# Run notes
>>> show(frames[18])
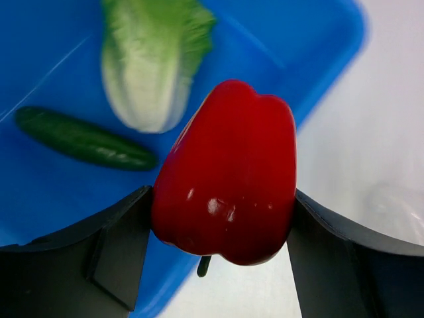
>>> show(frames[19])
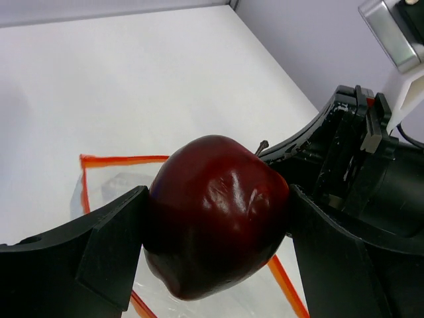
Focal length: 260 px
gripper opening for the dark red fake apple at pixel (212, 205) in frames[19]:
66 millimeters
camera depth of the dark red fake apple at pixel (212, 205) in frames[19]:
106 millimeters
